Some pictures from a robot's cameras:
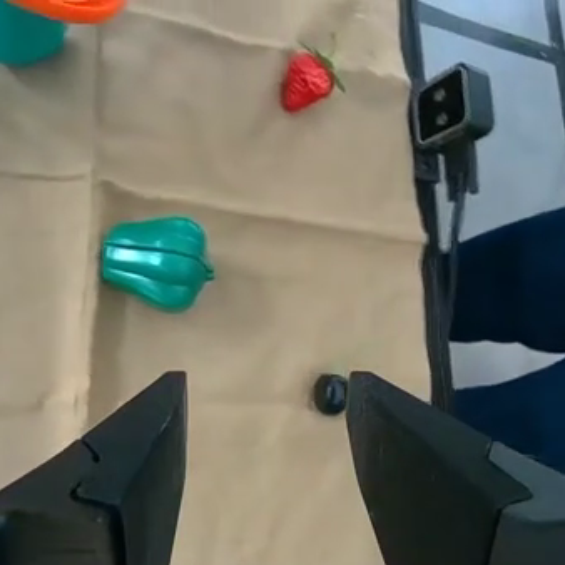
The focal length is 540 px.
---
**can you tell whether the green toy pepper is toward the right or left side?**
left

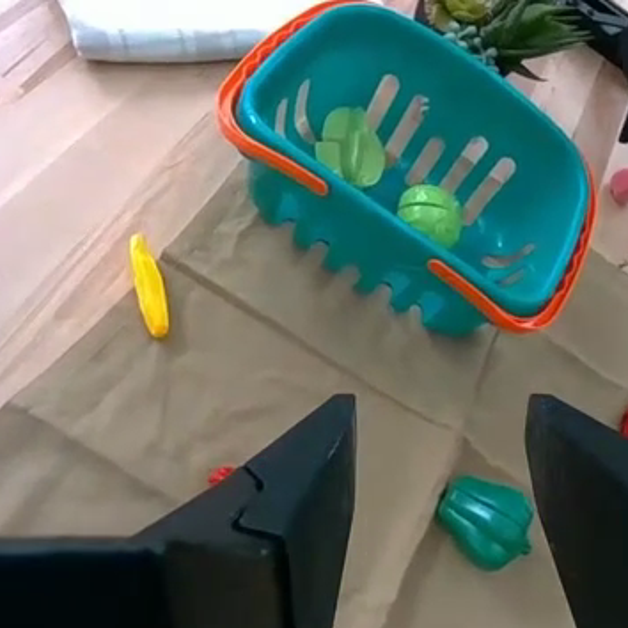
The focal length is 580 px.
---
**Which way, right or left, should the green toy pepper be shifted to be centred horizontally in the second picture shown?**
left

